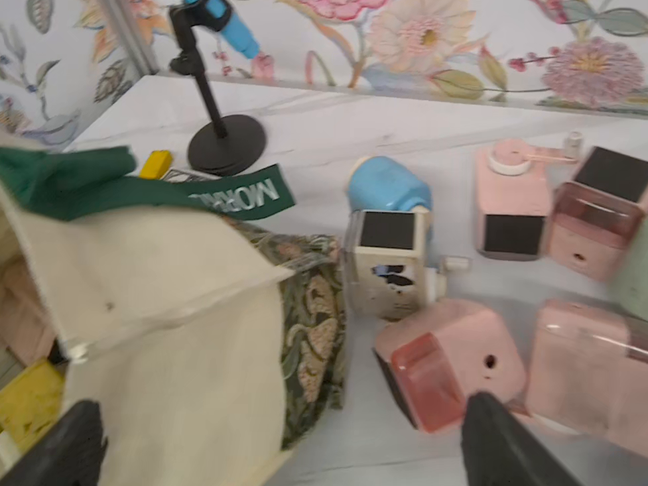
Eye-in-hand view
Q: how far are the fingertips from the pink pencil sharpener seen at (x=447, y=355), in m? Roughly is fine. 0.22 metres.
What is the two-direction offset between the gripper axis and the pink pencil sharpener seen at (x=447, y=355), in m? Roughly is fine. 0.11 metres to the right, then 0.13 metres down.
